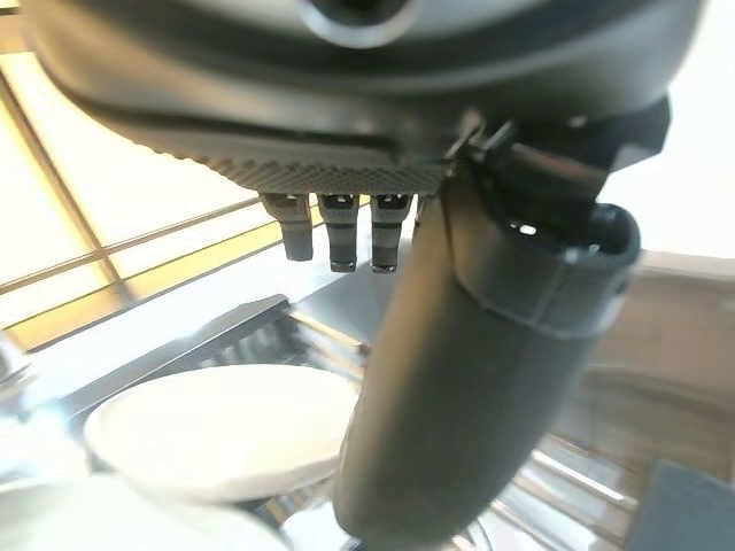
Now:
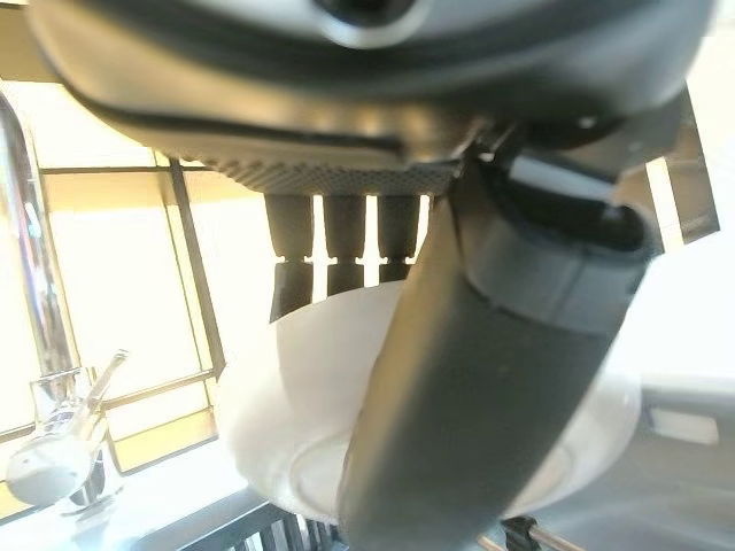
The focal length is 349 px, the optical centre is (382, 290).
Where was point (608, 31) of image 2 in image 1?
on the gripper
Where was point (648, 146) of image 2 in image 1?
on the gripper
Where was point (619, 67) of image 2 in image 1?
on the gripper
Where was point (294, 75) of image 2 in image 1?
on the gripper
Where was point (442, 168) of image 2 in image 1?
on the gripper
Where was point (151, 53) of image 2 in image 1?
on the gripper
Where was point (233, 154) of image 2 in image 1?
on the gripper
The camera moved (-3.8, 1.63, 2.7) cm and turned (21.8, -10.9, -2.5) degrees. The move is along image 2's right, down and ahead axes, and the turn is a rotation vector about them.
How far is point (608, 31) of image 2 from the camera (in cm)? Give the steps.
In image 1: it moves with the camera, so can't triangulate
Estimated depth ≈ 3.8 cm
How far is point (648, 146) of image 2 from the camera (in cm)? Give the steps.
In image 1: it moves with the camera, so can't triangulate
Estimated depth ≈ 5.1 cm
